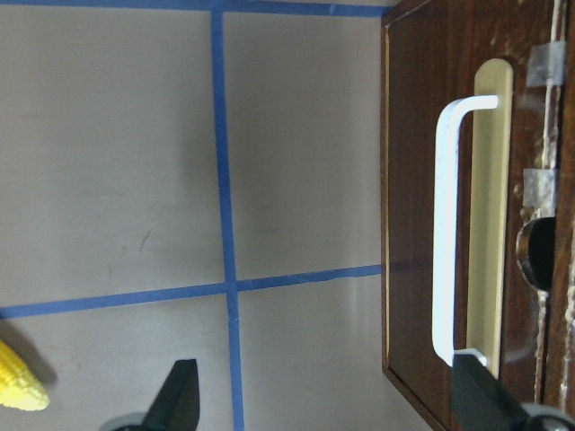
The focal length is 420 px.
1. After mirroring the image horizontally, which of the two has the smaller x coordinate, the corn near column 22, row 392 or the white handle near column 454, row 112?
the white handle
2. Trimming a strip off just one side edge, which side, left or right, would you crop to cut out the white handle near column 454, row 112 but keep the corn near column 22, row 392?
right
